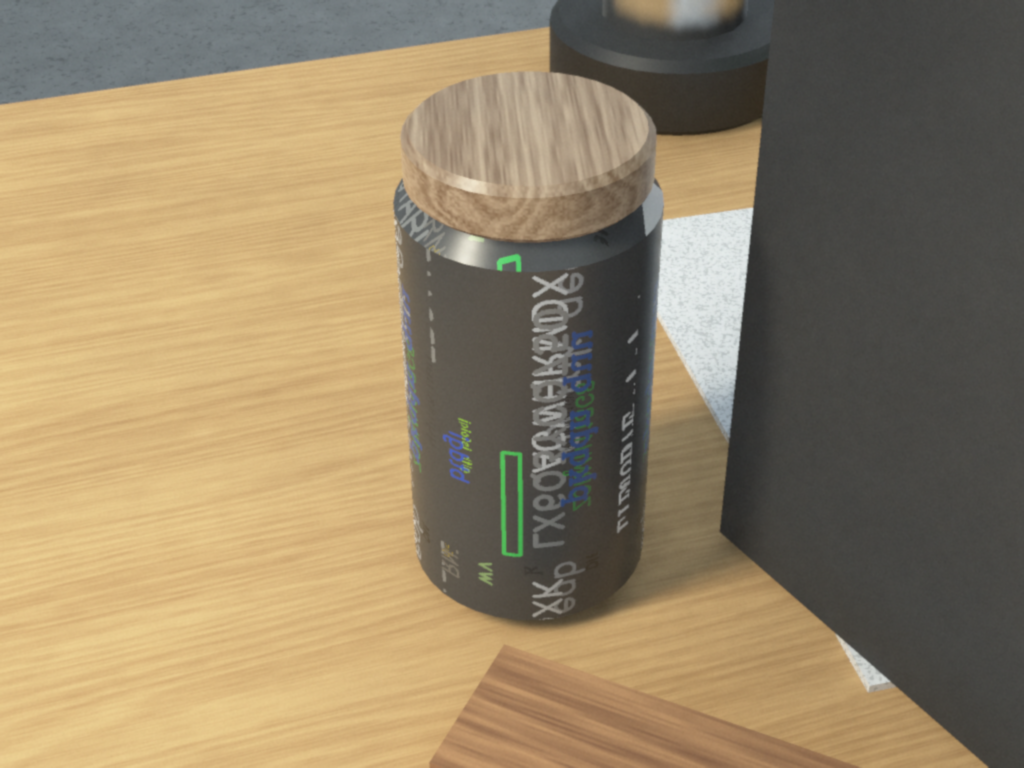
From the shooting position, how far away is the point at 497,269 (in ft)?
1.147

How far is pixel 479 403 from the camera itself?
1.233ft

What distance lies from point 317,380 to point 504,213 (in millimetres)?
188

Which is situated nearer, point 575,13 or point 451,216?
point 451,216

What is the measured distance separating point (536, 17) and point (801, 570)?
2.322 metres

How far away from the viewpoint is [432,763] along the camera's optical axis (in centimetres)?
35.5

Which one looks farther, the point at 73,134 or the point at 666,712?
the point at 73,134

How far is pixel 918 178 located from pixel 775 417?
95 mm

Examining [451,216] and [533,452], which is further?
[533,452]

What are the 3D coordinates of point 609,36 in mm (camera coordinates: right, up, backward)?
(42, 149, -649)

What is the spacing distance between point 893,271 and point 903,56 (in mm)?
51

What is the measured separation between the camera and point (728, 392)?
505 mm

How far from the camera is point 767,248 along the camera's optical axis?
1.259 ft

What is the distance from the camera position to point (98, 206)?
608mm

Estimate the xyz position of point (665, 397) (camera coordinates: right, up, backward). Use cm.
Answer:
(5.1, -0.5, -50.7)

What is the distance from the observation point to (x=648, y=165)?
356mm

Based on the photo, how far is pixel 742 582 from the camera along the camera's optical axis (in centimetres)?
43.8

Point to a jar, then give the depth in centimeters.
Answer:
(528, 337), 36.0 centimeters
